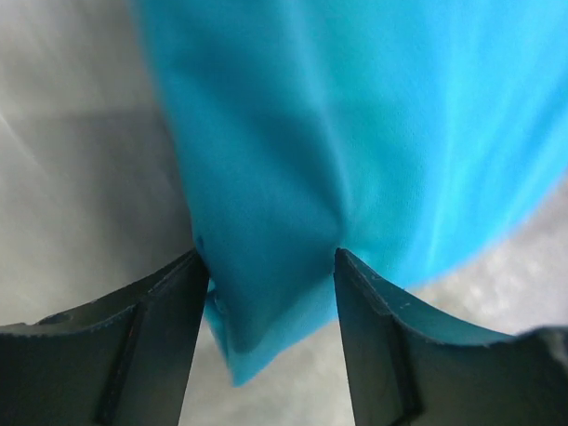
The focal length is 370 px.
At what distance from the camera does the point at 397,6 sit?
0.13 meters

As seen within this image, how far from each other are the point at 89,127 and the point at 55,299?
0.216ft

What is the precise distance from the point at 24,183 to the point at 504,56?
0.21m

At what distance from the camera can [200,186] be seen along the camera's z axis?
0.415 ft

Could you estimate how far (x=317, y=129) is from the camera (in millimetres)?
136

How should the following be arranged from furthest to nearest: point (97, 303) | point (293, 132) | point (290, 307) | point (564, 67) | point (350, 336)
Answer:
1. point (564, 67)
2. point (290, 307)
3. point (293, 132)
4. point (350, 336)
5. point (97, 303)

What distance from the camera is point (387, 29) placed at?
0.439 feet

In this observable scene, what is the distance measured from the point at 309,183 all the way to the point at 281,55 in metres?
0.05

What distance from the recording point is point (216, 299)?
5.96 inches

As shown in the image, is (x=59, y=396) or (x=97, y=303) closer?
(x=59, y=396)

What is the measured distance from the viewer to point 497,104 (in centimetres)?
19.3

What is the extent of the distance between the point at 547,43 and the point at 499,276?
203mm

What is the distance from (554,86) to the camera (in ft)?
0.68

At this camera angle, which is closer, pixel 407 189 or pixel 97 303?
pixel 97 303

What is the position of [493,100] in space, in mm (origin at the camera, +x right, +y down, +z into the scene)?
(110, -59, 190)

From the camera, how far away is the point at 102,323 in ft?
0.23

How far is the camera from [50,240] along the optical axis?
0.392 feet

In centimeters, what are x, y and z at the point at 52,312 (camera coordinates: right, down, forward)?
(-8.5, 3.6, 13.2)

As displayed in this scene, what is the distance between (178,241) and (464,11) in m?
0.15

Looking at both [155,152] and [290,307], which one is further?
[290,307]

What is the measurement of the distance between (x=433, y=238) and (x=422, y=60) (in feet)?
0.36

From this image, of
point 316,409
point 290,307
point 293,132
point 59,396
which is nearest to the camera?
point 59,396

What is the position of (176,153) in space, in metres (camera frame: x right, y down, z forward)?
(-0.037, -0.020, 0.124)
